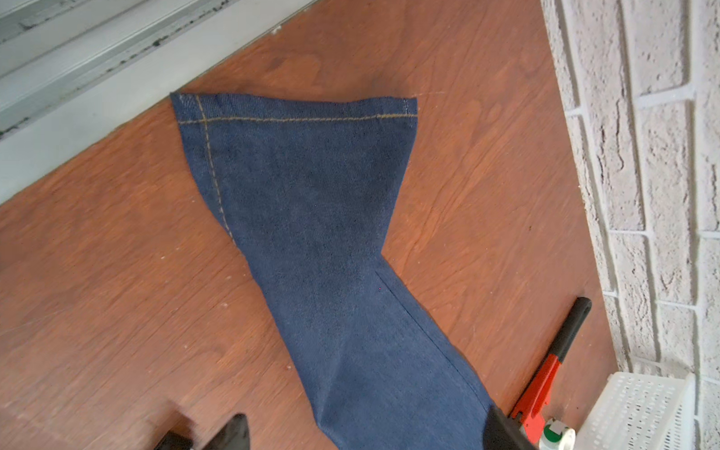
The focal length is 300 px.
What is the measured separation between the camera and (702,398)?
0.510 metres

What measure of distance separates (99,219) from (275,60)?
130 mm

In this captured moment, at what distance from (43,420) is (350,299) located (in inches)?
7.01

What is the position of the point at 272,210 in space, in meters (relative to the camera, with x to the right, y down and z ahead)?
(-0.057, -0.008, 0.200)

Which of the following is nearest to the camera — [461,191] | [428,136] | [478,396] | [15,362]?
[15,362]

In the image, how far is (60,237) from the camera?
15.1 centimetres

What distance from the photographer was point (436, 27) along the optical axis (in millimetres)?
267

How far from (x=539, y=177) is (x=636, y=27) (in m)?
0.149

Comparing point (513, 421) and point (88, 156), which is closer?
point (88, 156)

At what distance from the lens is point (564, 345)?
1.365ft

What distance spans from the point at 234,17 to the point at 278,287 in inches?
6.43

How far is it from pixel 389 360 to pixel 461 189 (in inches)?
6.58

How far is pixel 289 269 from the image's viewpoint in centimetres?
20.8

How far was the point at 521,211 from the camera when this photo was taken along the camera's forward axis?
14.01 inches

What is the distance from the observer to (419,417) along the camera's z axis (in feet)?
0.948

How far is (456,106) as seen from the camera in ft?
0.937

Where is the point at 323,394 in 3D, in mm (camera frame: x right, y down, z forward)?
(-28, 124, 227)

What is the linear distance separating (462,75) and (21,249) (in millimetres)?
320

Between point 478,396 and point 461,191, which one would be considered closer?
point 461,191

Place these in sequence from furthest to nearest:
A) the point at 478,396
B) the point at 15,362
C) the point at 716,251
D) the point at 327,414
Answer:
the point at 716,251, the point at 478,396, the point at 327,414, the point at 15,362

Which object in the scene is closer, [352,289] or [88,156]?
[88,156]

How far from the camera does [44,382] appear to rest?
0.150 m

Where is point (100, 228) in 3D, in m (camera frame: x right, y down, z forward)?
(-0.132, 0.002, 0.159)
